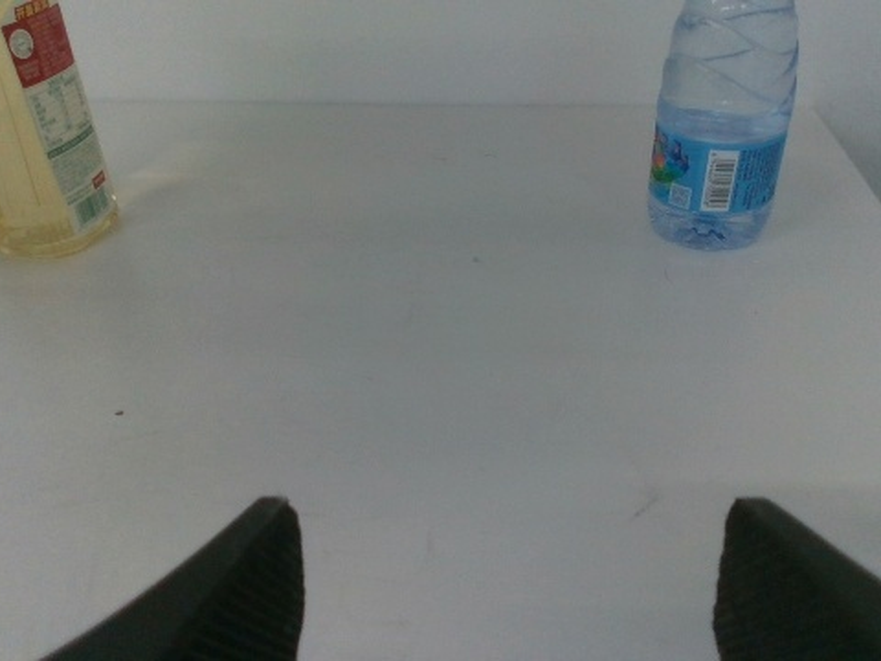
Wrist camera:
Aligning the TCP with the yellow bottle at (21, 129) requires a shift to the left.
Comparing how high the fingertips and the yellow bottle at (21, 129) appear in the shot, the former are lower.
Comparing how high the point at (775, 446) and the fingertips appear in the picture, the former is higher.
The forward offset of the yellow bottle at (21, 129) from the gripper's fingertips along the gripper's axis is 12.2in.
